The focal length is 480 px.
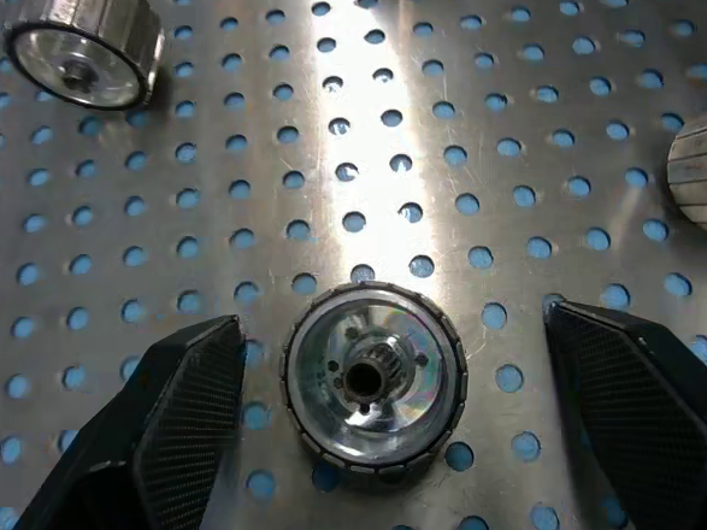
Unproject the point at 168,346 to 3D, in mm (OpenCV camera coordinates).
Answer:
(-31, 14, 80)

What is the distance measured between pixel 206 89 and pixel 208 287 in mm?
62

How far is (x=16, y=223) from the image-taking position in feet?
0.423

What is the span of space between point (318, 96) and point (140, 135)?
0.053 metres

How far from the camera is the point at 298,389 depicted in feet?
0.305

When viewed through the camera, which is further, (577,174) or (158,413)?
(577,174)

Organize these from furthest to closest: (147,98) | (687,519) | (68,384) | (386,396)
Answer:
(147,98) > (68,384) > (386,396) > (687,519)

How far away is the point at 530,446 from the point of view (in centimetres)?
10.0

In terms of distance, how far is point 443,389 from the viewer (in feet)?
0.299

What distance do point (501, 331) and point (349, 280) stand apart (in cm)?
3.7

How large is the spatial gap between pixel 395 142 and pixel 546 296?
0.056 m

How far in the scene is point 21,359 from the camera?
0.115 m

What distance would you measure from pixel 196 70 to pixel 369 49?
0.173 feet

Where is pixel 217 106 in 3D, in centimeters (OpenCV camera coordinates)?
(-4.0, -4.6, 13.7)

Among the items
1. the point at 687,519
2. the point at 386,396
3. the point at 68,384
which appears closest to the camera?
the point at 687,519

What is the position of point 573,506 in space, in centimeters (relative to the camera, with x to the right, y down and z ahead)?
(4.4, 4.9, 9.5)

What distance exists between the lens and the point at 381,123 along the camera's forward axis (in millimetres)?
131

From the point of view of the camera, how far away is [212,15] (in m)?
0.149

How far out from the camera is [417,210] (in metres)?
0.121

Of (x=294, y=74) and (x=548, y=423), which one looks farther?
(x=294, y=74)

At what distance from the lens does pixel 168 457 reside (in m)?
0.068

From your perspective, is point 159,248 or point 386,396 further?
point 159,248

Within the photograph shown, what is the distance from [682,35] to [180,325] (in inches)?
6.37
